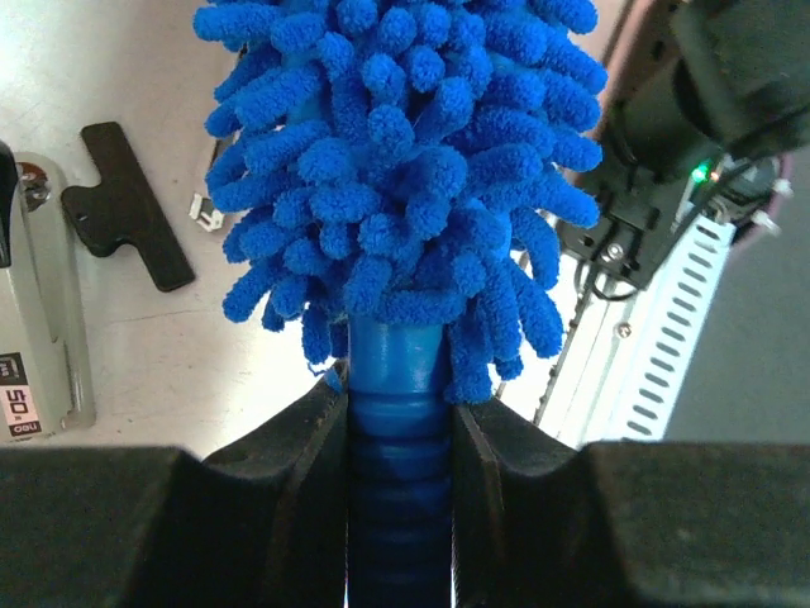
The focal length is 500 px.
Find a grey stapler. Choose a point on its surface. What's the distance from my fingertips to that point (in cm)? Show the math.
Where the fingertips would meet: at (399, 363), depth ≈ 14.9 cm
Grey stapler: at (46, 392), depth ≈ 23.6 cm
Forward = object depth − fingertip depth = 23.6 − 14.9 = 8.7 cm
Right of the fingertips ≈ -17.0 cm
Down from the fingertips ≈ 2.4 cm
Distance = √(forward² + right² + down²) = √(8.7² + (-17.0)² + 2.4²) = 19.2 cm
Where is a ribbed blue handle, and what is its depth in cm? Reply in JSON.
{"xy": [400, 537], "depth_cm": 10.7}
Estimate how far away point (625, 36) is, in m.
0.337
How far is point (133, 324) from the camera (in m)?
0.276
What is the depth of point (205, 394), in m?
0.279
